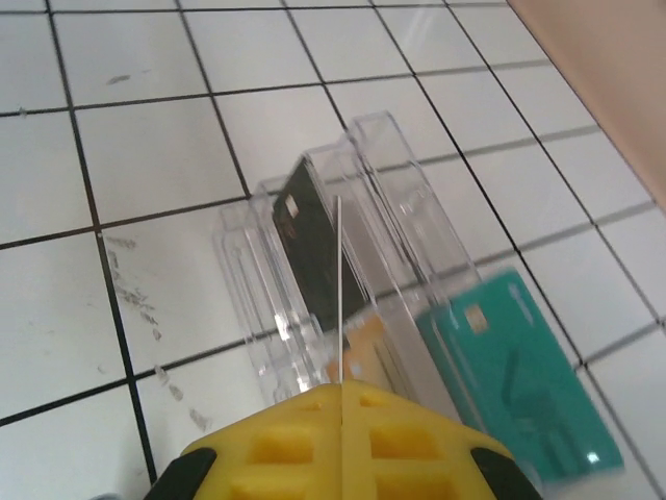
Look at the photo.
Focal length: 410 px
Query: In terms of distance to the camera, which is greater: the teal card located at (520,391) or the spot at pixel (114,307)?
Result: The spot at pixel (114,307).
Query: Let me know the depth of the spot at pixel (163,150).
Result: 0.296 m.
Query: the depth at the spot at pixel (55,75)?
Result: 0.299 m.
Query: Please compare the spot at pixel (206,236) and the spot at pixel (554,189) and say which is nearer to the camera.
Result: The spot at pixel (206,236).
Query: What's the depth to the spot at pixel (223,261)?
Result: 0.272 m.
Query: What is the depth value of the spot at pixel (596,122)?
Result: 0.455 m.
